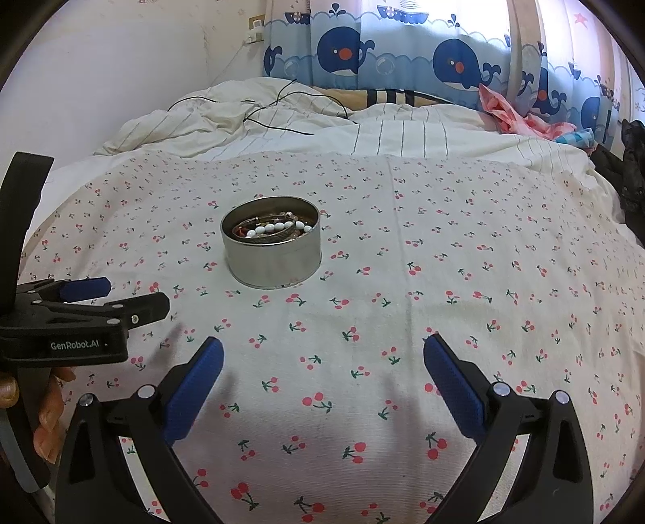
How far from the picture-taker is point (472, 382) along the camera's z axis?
0.065 m

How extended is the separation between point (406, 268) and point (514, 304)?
10.9 cm

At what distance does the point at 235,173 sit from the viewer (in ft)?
1.446

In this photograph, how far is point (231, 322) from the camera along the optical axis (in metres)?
0.186

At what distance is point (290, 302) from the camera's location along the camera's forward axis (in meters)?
0.201

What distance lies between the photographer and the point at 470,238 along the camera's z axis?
0.792ft

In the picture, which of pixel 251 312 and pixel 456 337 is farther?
pixel 251 312

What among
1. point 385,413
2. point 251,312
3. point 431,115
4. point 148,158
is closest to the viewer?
point 385,413

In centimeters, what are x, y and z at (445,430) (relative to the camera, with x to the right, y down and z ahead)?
(7.2, 9.5, 11.1)

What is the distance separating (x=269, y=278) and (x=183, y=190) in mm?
301

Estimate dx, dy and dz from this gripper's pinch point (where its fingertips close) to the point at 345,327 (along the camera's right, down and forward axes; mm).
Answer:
(15, 6, 49)

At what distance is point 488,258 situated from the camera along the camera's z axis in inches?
8.34

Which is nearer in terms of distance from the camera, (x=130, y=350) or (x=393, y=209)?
(x=130, y=350)

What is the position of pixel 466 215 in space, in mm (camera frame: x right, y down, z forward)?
(187, -73, 281)

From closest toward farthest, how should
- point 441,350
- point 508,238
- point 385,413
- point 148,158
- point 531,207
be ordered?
point 441,350 → point 385,413 → point 508,238 → point 531,207 → point 148,158

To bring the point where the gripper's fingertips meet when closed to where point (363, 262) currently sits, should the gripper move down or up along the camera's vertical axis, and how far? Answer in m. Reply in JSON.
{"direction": "up", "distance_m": 0.044}

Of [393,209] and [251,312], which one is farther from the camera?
[393,209]

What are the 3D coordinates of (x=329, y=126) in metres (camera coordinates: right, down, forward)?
(0.019, -0.438, 0.665)

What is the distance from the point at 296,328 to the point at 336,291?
4.8cm

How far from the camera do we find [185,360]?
16.2 centimetres

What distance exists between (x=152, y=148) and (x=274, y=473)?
0.770 m

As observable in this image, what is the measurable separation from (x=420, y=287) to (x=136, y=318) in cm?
20.8

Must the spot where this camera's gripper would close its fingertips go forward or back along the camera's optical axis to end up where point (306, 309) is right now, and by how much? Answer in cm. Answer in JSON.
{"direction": "forward", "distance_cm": 6.5}

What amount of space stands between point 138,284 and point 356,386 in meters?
0.252

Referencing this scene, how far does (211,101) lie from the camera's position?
25.55 inches

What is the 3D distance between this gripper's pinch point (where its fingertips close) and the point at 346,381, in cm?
4.3

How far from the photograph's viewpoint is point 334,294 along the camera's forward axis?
0.671ft
